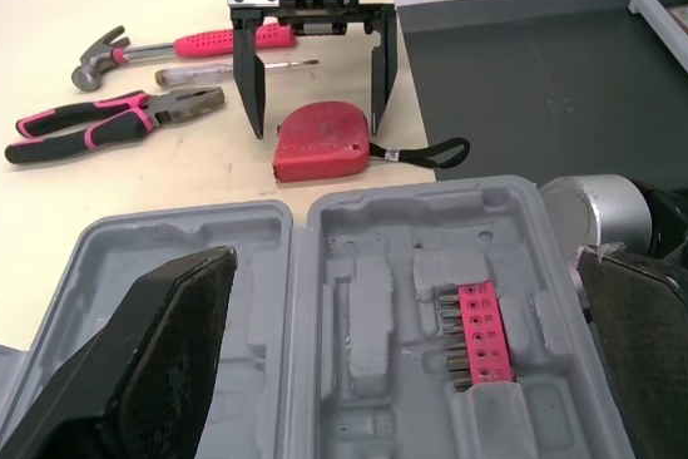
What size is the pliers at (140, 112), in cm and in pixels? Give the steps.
Physical size ≈ 14.9 cm
Edges: (10, 144), (222, 93)
Size in pixels = √((222 − 10)² + (144 − 93)²) = 218 px
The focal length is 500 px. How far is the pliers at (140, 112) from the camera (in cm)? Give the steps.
Depth = focal length × physical size ÷ size in pixels = 500 × 14.9 ÷ 218 = 34.2 cm
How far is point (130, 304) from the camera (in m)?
0.069
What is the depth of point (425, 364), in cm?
21.4
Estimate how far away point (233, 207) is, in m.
0.263
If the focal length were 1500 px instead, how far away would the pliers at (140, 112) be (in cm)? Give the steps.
Depth = focal length × physical size ÷ size in pixels = 1500 × 14.9 ÷ 218 = 102.5 cm
